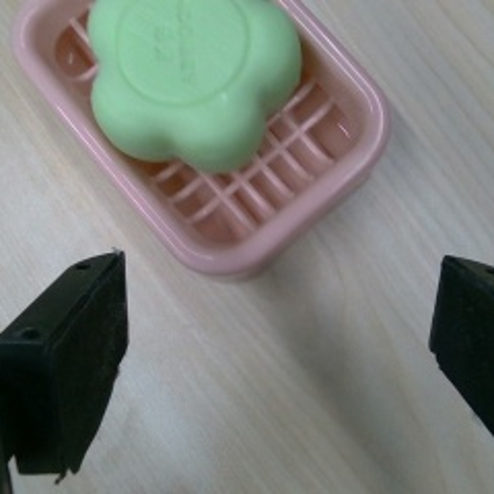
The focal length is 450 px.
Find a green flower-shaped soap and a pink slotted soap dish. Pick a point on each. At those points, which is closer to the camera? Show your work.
Green flower-shaped soap: at (198, 56), depth ≈ 12.4 cm
Pink slotted soap dish: at (225, 219), depth ≈ 15.8 cm
Comparison: 12.4 < 15.8
Closer to the camera: green flower-shaped soap
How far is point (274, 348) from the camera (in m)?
0.167
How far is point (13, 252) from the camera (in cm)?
17.9
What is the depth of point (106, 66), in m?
0.129
